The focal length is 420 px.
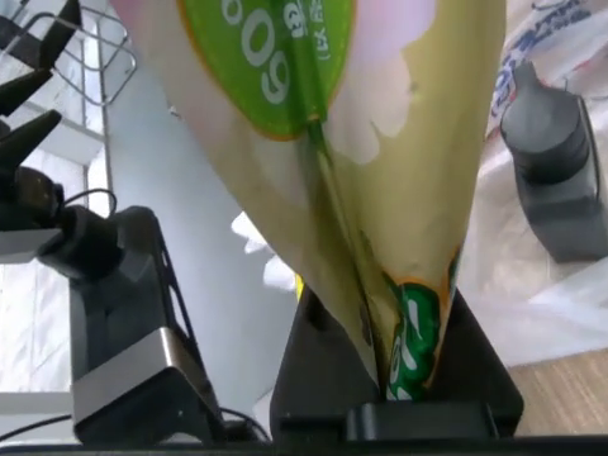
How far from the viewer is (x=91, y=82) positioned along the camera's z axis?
3007 mm

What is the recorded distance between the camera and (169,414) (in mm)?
423

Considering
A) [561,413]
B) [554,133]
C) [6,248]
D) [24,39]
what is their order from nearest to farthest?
[554,133], [561,413], [6,248], [24,39]

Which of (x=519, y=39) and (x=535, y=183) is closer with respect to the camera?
(x=535, y=183)

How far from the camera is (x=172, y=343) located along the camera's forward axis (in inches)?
17.26

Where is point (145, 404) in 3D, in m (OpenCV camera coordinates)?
(-0.159, 0.178, 0.426)

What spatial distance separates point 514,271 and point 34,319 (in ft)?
8.836

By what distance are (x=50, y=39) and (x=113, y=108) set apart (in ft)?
1.636

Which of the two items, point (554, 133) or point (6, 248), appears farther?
point (6, 248)

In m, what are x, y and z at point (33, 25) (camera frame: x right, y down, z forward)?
(-1.670, -1.252, 2.642)

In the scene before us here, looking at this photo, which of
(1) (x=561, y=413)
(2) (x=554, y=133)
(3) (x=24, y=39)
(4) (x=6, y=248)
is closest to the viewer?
(2) (x=554, y=133)

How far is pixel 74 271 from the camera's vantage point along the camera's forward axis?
49.4 cm

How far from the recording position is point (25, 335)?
2368 millimetres

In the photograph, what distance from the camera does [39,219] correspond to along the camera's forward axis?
16.89 inches

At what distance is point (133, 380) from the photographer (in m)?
0.434

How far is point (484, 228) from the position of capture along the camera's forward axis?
0.914 feet

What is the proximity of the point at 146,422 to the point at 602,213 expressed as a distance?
43.4 cm

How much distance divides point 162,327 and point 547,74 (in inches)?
16.44

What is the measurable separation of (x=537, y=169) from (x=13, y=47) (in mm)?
3137

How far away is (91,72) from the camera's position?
3.055 m

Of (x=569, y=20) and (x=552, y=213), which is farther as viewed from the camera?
(x=569, y=20)

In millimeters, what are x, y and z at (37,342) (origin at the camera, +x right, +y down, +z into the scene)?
(-1404, 605, 2263)
